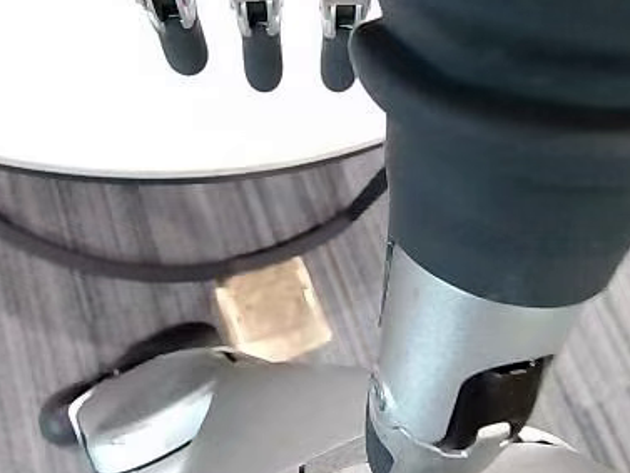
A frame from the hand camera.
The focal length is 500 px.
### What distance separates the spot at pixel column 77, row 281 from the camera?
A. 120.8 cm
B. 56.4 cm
B. 56.4 cm

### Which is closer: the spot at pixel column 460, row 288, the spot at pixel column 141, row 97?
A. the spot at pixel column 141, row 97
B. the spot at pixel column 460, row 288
B. the spot at pixel column 460, row 288

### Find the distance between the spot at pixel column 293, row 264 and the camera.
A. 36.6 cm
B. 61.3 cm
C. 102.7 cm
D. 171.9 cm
B. 61.3 cm

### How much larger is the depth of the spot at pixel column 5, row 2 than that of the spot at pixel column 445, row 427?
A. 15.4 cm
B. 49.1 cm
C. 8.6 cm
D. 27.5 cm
A. 15.4 cm

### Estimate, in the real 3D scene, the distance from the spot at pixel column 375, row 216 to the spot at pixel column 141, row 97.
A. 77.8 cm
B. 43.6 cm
B. 43.6 cm

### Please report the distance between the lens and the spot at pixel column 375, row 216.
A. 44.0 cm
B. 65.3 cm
B. 65.3 cm

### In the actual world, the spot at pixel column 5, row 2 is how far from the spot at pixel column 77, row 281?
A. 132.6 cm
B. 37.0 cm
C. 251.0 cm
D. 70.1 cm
B. 37.0 cm

